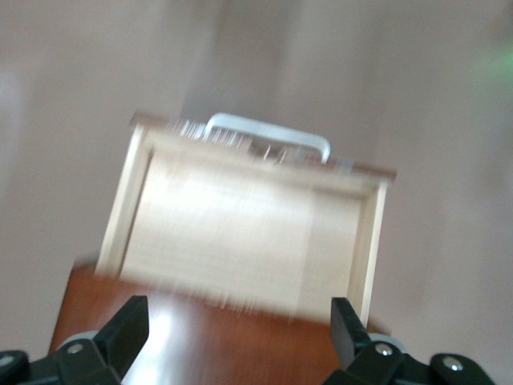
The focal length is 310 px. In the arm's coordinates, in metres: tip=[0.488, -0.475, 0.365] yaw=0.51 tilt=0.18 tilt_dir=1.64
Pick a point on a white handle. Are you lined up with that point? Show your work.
White handle: at (241, 124)
Going straight down, the gripper lands at: (238, 257)
Gap right in the picture ~ 0.009 m
Gap up in the picture ~ 0.209 m
Picture right, in the arm's axes = (cos(yaw), sin(yaw)) = (cos(0.51), sin(0.51)) = (0.873, 0.488)
Picture up, in the arm's axes = (-sin(yaw), cos(yaw)) = (-0.488, 0.873)
Move = gap right * picture right + gap up * picture up = 0.009 * (0.873, 0.488) + 0.209 * (-0.488, 0.873) = (-0.094, 0.187) m
Goal = tip + move = (0.488, -0.475) + (-0.094, 0.187) = (0.394, -0.288) m
Distance to move = sqrt((-0.094)**2 + 0.187**2) = 0.209 m
Lined up (within 0.02 m)? 0.209 >= 0.02, so no
